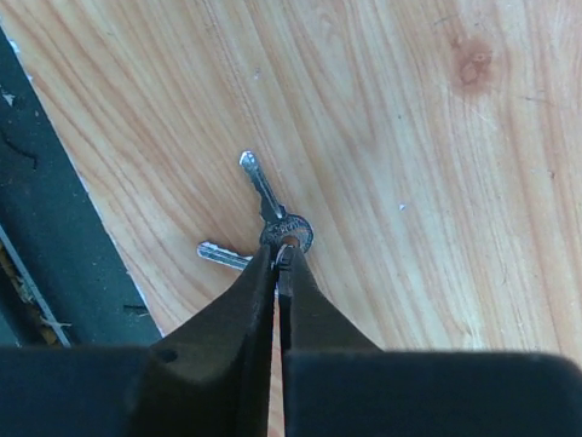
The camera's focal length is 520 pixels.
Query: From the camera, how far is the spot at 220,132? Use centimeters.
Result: 14.6 centimeters
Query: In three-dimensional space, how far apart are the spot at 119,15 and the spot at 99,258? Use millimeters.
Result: 80 millimeters
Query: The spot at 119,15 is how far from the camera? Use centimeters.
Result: 13.5 centimeters
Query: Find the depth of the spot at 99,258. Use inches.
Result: 6.9 inches
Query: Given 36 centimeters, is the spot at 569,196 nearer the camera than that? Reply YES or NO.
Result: YES
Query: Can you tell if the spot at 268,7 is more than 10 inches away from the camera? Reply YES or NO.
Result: NO
